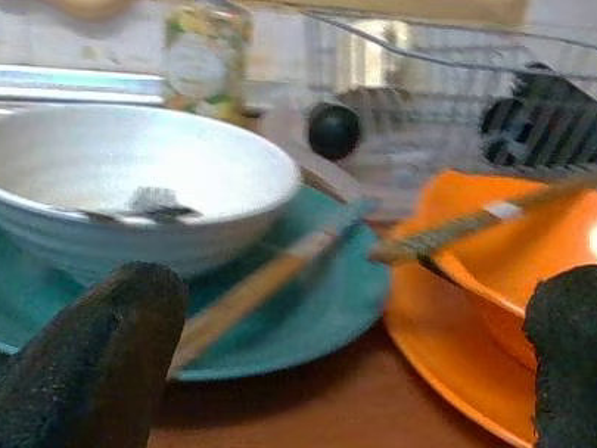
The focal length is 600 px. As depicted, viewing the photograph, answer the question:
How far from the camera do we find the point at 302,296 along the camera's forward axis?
0.304 m

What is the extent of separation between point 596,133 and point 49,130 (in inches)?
18.03

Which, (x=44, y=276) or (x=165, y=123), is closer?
(x=44, y=276)

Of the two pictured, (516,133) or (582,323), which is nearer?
(582,323)

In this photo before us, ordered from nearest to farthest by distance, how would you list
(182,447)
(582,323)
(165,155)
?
(582,323) → (182,447) → (165,155)

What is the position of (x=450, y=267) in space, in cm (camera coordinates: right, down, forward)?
(6.8, 1.9, 26.2)

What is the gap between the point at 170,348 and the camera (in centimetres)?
9.6

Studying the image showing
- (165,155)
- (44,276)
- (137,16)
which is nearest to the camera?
(44,276)

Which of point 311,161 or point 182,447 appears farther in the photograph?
point 311,161

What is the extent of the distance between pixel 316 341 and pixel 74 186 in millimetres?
179

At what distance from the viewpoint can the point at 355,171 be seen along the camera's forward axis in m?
0.493

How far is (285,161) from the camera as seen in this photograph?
32.4 cm

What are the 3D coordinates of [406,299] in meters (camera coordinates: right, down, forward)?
(0.056, 0.040, 0.308)

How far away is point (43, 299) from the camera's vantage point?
278mm

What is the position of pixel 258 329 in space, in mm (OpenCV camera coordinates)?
(-18, 49, 275)

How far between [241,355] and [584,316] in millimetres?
175

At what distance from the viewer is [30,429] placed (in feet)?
0.195

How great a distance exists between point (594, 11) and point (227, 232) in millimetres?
712

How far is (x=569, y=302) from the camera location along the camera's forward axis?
8.6 cm

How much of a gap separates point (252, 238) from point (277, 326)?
43mm

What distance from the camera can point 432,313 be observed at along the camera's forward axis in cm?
29.9

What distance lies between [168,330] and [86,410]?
0.030 meters

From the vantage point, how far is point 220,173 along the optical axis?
1.180ft
